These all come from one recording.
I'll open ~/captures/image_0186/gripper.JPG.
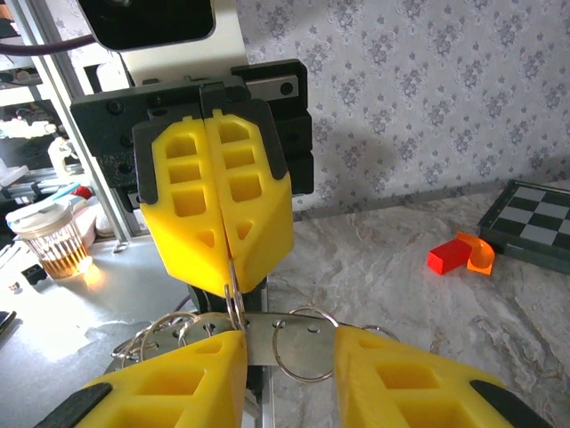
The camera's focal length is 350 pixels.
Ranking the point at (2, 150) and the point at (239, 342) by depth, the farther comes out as the point at (2, 150).
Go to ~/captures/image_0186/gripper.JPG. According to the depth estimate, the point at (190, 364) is 7.2 cm from the camera.
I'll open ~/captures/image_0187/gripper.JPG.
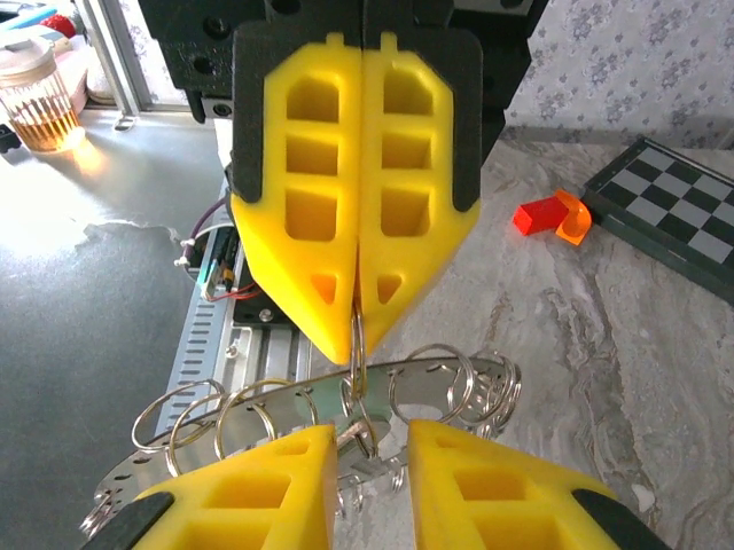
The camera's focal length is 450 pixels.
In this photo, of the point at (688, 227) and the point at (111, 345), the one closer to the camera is the point at (111, 345).
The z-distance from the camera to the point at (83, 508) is 34.8 cm.
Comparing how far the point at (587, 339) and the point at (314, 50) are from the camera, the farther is the point at (587, 339).
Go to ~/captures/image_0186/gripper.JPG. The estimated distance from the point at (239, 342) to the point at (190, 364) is 1.5 cm.
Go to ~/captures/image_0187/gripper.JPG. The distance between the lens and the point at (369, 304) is 8.9 cm.
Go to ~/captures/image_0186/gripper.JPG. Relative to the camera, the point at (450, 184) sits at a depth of 75.7 cm.
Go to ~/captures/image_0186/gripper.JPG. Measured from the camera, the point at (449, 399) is 5.9 cm away.
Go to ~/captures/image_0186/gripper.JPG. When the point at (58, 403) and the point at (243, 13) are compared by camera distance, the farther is the point at (243, 13).
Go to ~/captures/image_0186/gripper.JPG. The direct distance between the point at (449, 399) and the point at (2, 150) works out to 140.5 cm.
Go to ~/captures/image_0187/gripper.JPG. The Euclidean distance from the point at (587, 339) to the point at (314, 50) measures 47.3 cm.
